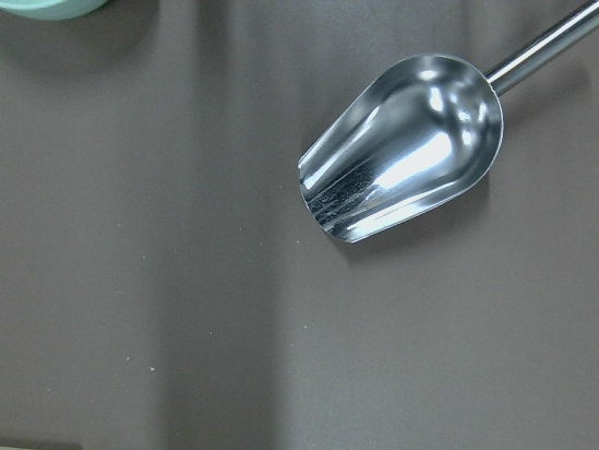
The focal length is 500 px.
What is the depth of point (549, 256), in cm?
37.3
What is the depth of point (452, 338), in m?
0.373
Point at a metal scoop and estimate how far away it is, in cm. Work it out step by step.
Pixel: (418, 139)
Edge pixels: (416, 56), (499, 146)
Span in pixels = √((499 − 416)² + (146 − 56)²) = 122 px
Actual span ≈ 8.2 cm
Depth = focal length × actual span ÷ span in pixels = 500 × 8.2 ÷ 122 = 33.6 cm
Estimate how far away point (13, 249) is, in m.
0.377
